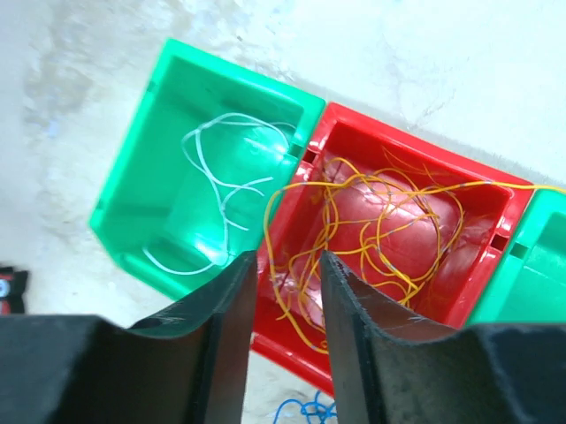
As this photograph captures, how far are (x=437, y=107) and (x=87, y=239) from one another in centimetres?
33.6

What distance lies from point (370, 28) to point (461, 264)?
19.7cm

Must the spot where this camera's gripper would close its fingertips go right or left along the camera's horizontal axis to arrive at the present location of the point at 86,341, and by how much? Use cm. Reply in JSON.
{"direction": "left", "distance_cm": 1.8}

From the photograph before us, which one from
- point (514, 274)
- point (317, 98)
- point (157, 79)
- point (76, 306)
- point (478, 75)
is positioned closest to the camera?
point (514, 274)

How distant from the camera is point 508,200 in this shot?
180 mm

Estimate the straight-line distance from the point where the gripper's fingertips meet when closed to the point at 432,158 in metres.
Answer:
0.101

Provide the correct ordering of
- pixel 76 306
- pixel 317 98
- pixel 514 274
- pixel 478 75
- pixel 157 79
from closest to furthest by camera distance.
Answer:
pixel 514 274 → pixel 317 98 → pixel 157 79 → pixel 478 75 → pixel 76 306

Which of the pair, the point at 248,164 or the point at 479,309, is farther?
the point at 248,164

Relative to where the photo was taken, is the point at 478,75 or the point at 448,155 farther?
the point at 478,75

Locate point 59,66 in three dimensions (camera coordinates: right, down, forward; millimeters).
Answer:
(-235, -154, 351)

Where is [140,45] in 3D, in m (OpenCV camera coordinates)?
(-0.143, -0.164, 0.328)

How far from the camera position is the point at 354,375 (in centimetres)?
6.8

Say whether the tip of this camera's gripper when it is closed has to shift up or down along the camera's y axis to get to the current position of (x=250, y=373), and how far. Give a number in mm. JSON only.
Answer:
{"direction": "down", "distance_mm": 114}

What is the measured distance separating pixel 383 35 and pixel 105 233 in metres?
0.261

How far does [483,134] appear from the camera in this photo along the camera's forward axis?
0.838 ft

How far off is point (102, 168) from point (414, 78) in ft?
0.961

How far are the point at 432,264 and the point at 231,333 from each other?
211 mm

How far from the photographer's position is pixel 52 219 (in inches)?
13.70

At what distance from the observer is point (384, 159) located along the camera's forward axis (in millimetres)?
228

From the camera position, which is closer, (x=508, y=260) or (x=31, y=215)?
(x=508, y=260)

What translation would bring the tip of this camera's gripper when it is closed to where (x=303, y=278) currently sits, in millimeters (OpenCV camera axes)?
(12, 30, 124)

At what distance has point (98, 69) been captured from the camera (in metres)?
0.339

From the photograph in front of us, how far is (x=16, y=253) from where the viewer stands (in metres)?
0.358

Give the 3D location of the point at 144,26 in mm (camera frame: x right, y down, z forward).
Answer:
(-139, -183, 328)

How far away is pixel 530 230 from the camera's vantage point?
0.176 meters

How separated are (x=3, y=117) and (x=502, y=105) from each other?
47.6 centimetres

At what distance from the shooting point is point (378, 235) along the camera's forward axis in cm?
26.6
